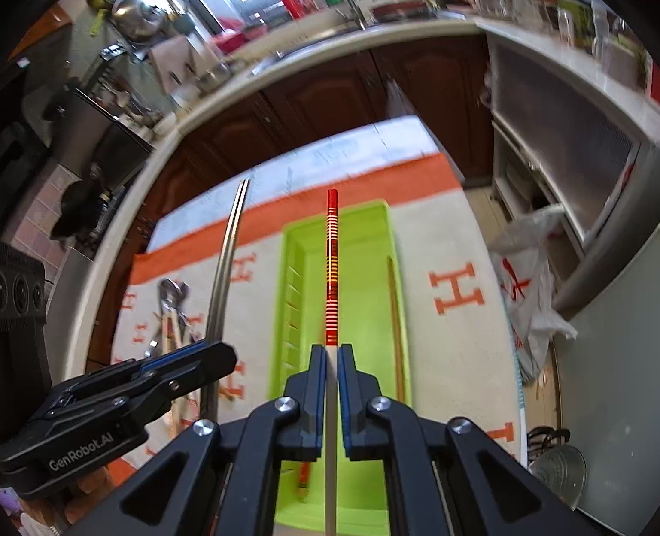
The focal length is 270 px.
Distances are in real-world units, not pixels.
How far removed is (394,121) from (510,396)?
0.44 metres

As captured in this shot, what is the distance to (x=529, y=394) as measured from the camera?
0.56 m

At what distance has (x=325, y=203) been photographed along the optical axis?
345mm

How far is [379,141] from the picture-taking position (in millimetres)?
384

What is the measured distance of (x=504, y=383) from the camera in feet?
0.52

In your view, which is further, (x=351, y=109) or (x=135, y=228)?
(x=351, y=109)

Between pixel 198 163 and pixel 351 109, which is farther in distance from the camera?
pixel 198 163

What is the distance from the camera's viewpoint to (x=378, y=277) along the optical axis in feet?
0.85

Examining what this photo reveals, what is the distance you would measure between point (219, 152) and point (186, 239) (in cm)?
57.1

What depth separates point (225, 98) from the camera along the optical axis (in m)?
0.67

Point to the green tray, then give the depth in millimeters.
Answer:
[368,297], 252 millimeters

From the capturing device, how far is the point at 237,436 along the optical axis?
6.4cm

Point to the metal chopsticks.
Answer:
[224,280]

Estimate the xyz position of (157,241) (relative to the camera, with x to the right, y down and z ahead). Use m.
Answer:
(-0.413, -0.069, 0.530)

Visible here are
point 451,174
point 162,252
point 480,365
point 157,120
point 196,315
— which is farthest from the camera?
point 157,120

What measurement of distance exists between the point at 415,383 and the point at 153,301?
453 mm

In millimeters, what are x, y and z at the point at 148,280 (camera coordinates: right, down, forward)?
(-378, 20, 451)

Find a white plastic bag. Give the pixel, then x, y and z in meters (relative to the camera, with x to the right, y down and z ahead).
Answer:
(531, 289), at (0.565, 0.049, 0.575)

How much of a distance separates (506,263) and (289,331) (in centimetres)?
69.3

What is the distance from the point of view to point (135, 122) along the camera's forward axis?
753 mm
